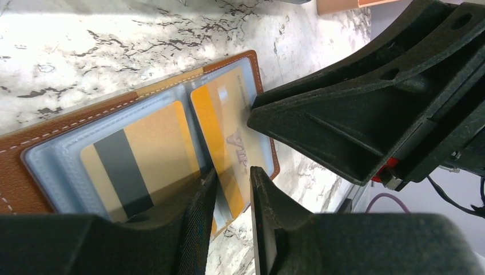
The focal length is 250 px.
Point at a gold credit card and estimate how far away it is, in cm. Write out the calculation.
Pixel: (140, 163)
Edge pixels: (96, 188), (191, 139)
Size in the image = sqrt((191 - 96)^2 + (188 - 139)^2) = 107 px
Actual size: about 5.0 cm
Depth = focal length * actual size / size in the image = 250 * 5.0 / 107 = 11.7 cm
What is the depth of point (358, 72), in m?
0.153
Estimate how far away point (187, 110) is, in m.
0.128
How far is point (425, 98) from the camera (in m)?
0.121
